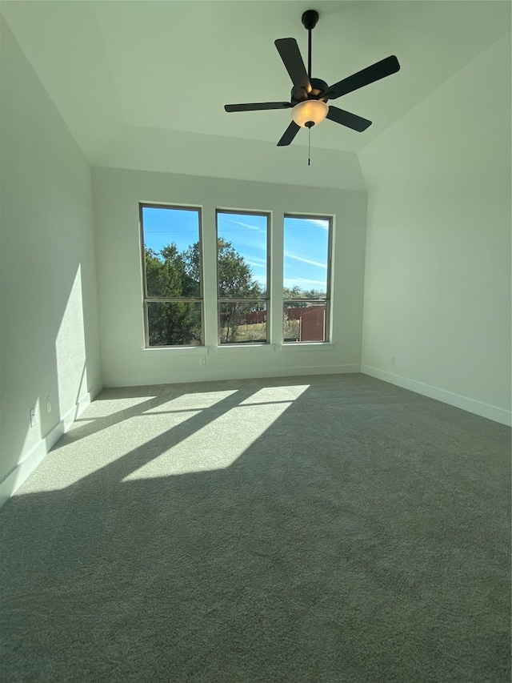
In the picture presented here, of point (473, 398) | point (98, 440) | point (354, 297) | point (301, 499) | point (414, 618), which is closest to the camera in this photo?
point (414, 618)

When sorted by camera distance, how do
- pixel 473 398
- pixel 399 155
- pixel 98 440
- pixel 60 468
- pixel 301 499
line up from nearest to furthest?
pixel 301 499 < pixel 60 468 < pixel 98 440 < pixel 473 398 < pixel 399 155

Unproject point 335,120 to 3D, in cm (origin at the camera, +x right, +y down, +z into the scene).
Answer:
(69, -191, 254)

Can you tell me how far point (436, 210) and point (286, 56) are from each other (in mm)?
2613

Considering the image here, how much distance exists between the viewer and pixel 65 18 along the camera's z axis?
2.12 metres

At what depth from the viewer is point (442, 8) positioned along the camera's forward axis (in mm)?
2154

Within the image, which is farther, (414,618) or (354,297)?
(354,297)

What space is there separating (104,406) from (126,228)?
7.88 feet

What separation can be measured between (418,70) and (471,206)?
4.60ft

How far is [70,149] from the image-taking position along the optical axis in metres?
3.12

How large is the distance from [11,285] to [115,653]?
2.04 m

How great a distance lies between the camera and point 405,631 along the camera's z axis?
1.08 metres

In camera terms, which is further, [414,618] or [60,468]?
[60,468]

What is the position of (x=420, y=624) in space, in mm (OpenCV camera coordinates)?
(618, 1062, 1107)

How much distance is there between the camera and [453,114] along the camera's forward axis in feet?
9.78

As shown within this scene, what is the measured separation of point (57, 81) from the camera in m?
2.46

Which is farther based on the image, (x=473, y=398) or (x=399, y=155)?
(x=399, y=155)

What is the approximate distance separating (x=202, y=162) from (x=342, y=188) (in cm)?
219

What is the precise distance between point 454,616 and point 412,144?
4.34 m

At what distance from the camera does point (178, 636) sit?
1.07m

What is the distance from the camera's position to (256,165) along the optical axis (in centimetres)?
416

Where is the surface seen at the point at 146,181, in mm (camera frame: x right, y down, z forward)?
(-1508, -2209, 4066)

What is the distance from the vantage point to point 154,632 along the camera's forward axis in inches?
42.6
